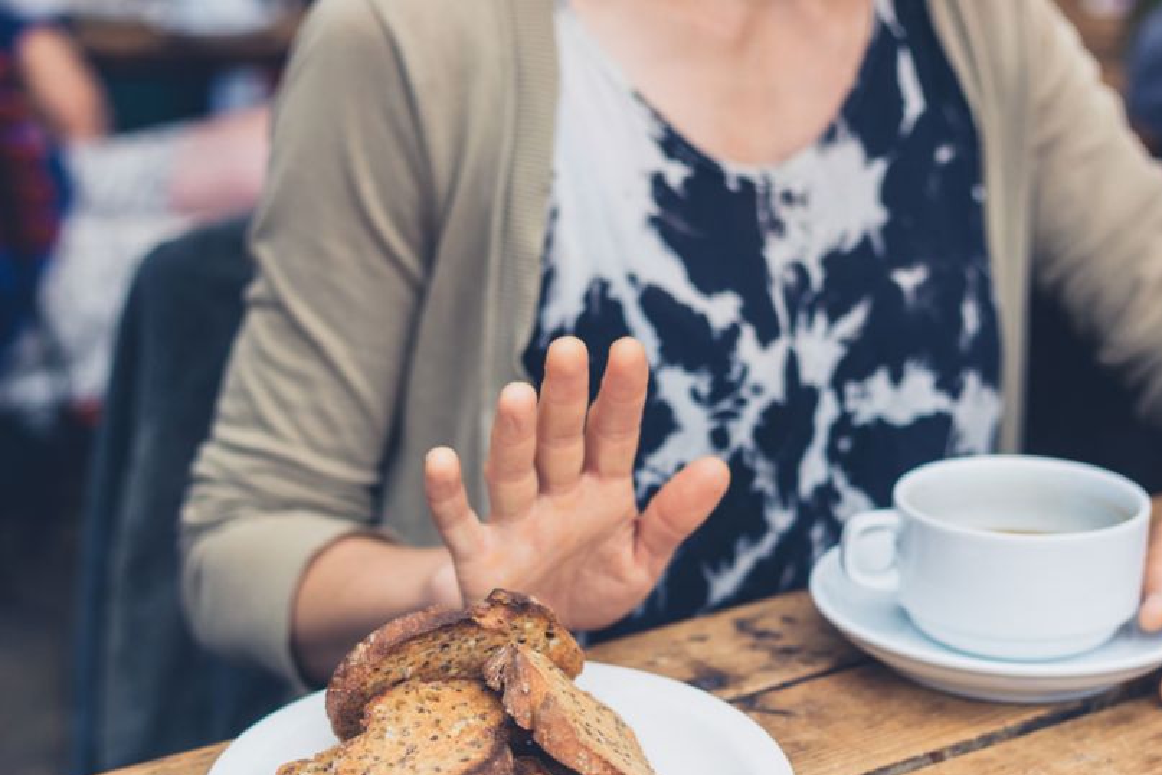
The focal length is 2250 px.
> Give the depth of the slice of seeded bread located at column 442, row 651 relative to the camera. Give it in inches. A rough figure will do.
35 inches
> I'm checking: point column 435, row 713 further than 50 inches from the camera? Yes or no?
no
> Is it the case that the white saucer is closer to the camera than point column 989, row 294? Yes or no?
yes
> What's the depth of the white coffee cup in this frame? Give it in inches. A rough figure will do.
36 inches
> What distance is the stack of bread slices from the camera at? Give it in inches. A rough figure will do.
32 inches
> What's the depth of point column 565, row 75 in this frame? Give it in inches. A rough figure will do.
46 inches
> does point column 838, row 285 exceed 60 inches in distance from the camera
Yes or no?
no
